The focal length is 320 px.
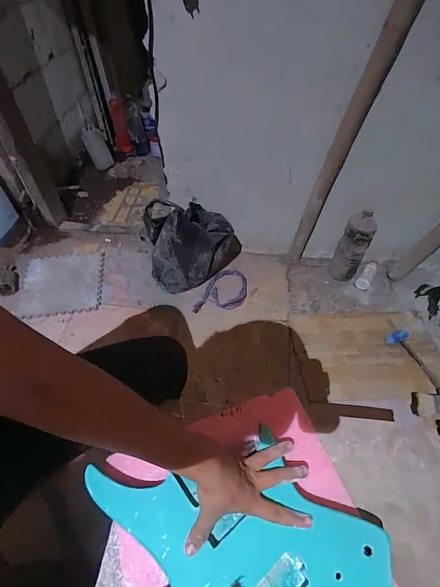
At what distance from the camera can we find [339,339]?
108.7 cm

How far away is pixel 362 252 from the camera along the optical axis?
1.129 metres

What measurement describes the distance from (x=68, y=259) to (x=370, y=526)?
1.280 meters

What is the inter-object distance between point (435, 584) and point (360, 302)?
34.72 inches

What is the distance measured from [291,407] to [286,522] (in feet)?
0.574

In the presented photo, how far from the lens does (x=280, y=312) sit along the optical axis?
1.178 m

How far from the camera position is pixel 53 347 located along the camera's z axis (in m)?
0.306

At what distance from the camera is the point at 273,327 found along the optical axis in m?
1.131

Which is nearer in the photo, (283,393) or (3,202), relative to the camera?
(283,393)

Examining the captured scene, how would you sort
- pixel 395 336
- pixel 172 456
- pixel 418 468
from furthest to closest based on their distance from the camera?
pixel 395 336 → pixel 418 468 → pixel 172 456

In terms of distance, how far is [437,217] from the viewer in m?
1.105

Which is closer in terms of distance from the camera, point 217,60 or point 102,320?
point 217,60

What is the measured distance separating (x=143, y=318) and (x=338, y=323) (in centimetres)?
69.7

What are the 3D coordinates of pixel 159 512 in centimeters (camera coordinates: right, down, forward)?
(-8.1, 29.5, 43.0)

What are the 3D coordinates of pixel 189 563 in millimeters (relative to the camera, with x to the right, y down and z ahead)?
(-38, 337, 399)

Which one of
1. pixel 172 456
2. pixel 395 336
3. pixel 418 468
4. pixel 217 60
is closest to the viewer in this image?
pixel 172 456

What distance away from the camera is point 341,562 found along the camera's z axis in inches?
15.81

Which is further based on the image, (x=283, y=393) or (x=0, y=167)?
(x=0, y=167)

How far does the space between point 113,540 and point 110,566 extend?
28 mm

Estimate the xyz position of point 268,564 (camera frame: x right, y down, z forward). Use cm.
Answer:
(6.1, 34.2, 40.4)

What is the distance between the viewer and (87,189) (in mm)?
1578

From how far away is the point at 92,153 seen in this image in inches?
65.14

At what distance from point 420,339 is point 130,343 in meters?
1.002
